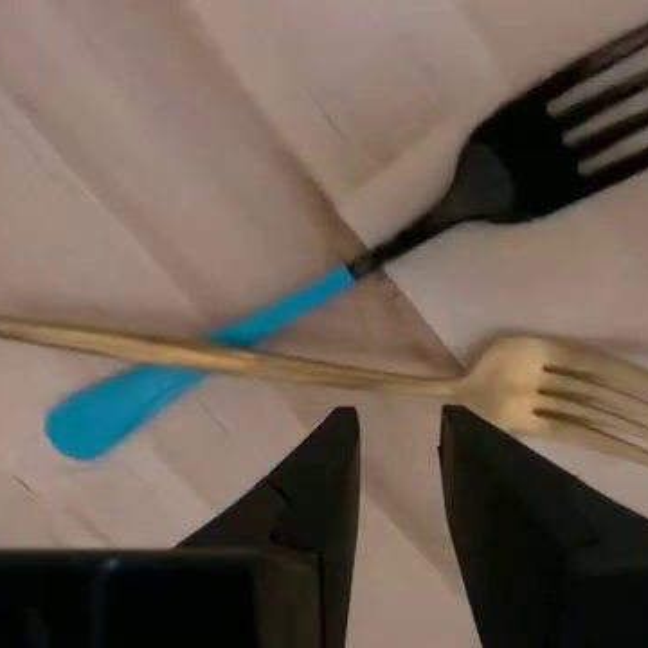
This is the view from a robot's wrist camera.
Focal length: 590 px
[INFO] lateral move to align with the blue handle seen at (x=108, y=407): Left: 7.8 cm
[INFO] the blue-handled fork seen at (x=524, y=173) side relative to gripper (left/right): Right
[INFO] finger-to-gold fork seen at (x=544, y=386) gap: 4.6 cm
[INFO] end effector to the blue-handled fork seen at (x=524, y=173) axial: 2.8 cm
